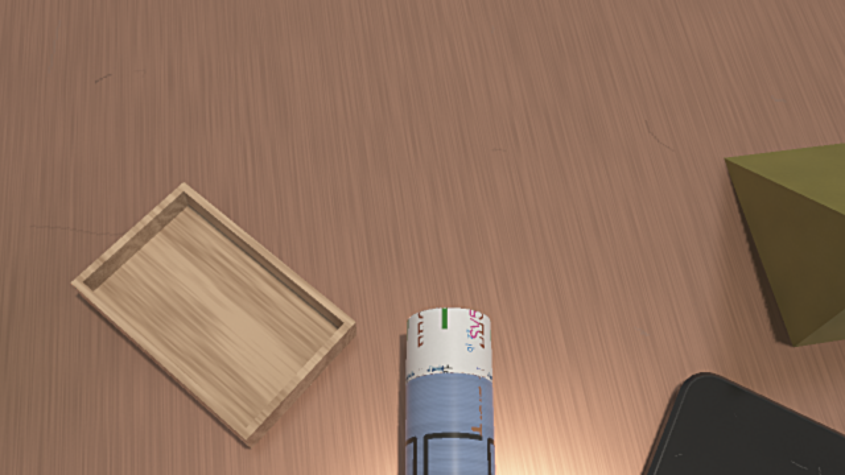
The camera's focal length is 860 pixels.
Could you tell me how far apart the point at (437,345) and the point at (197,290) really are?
8.4 cm

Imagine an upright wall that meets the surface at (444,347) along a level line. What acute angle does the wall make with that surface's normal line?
10°

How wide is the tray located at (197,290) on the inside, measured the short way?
4.3 cm

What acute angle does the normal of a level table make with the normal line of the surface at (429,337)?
30°

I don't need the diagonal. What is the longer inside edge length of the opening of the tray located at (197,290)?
7.1 cm

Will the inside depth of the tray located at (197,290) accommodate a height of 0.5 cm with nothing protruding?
yes

